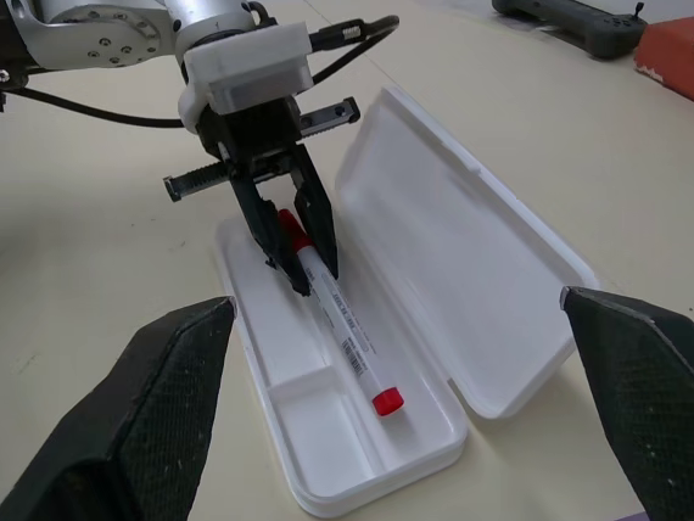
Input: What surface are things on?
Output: They are on a cream-coloured tabletop.
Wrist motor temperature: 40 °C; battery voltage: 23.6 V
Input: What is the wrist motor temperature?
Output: The wrist motor temperature is 40 °C.
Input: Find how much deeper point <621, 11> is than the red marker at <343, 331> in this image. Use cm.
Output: 39.3 cm
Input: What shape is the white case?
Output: Rectangular with rounded corners
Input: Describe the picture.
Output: A robot gripper holds a white marker with red ends over an open white plastic case on a pale table, with black gripper fingers at the sides of the view.
